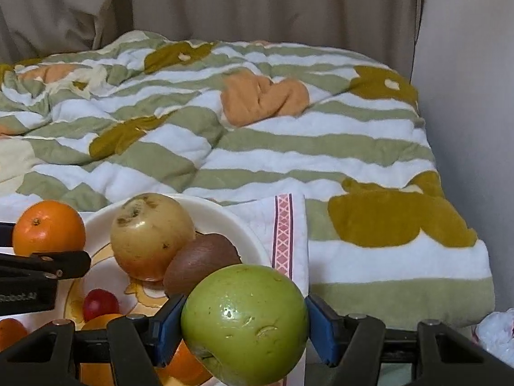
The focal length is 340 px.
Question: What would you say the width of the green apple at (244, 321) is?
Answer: I'd estimate 4.5 cm.

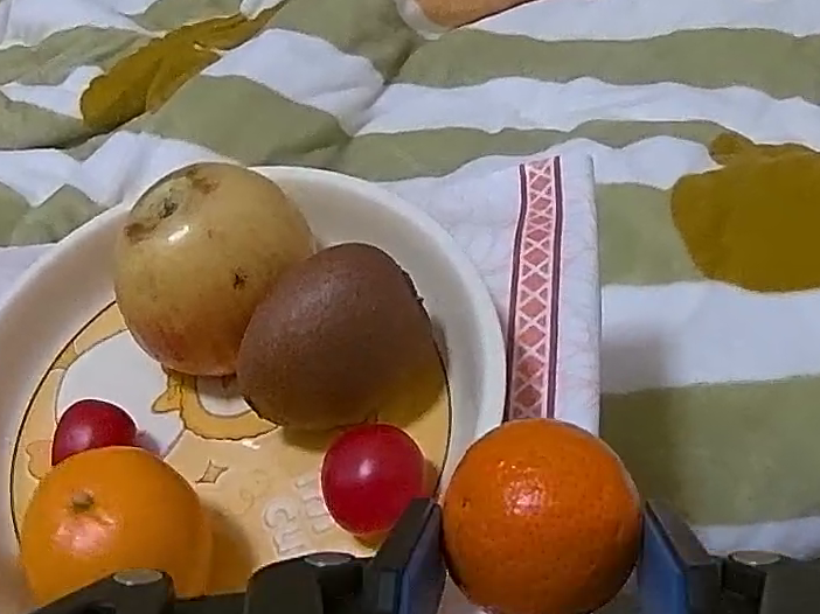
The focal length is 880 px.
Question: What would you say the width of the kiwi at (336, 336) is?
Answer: I'd estimate 6.4 cm.

